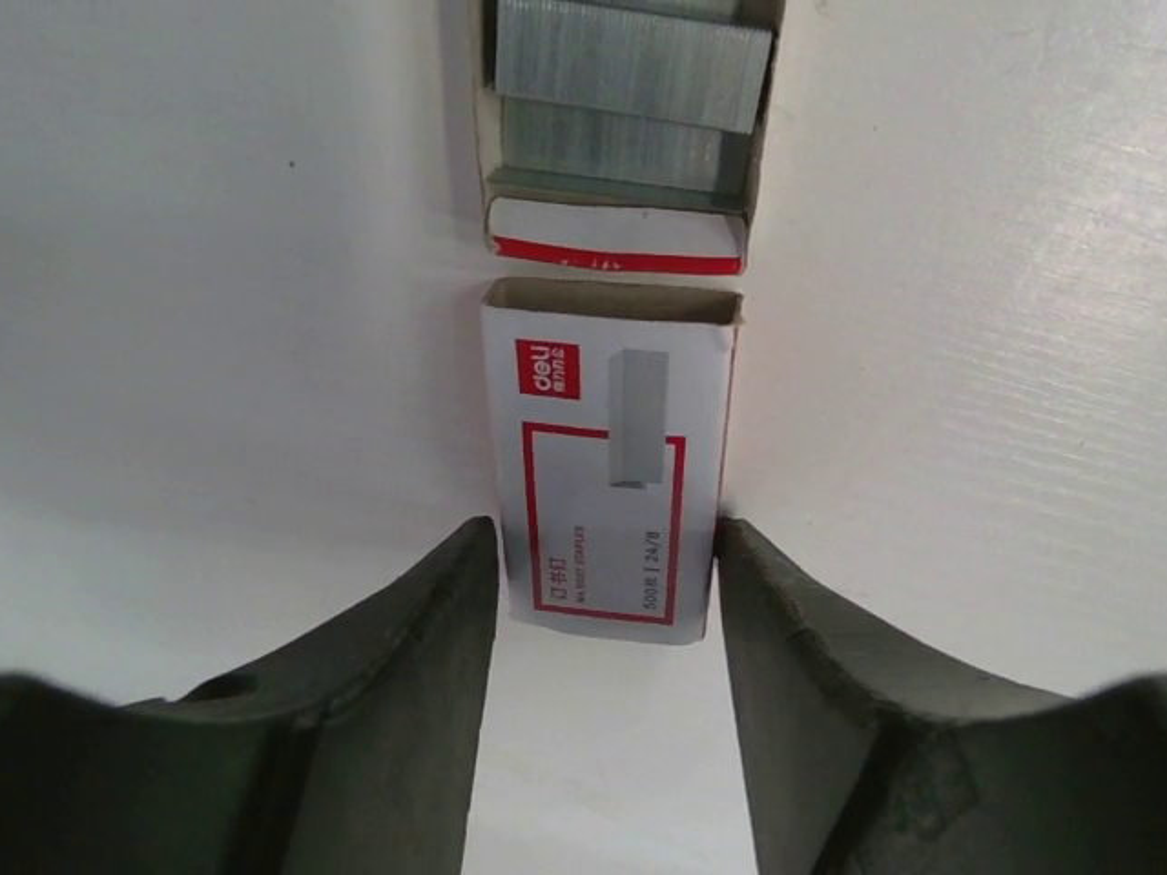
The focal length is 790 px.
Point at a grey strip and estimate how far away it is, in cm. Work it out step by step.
Position in the image: (591, 55)
Edge pixels: (496, 41), (762, 82)
Span in pixels = sqrt((762 - 496)^2 + (82 - 41)^2) = 269 px
Actual span ≈ 3.4 cm
Distance from the camera = focal length * actual span / span in pixels = 790 * 3.4 / 269 = 10.0 cm
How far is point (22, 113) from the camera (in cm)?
12.1
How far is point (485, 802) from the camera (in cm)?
21.8
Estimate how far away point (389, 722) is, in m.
0.07
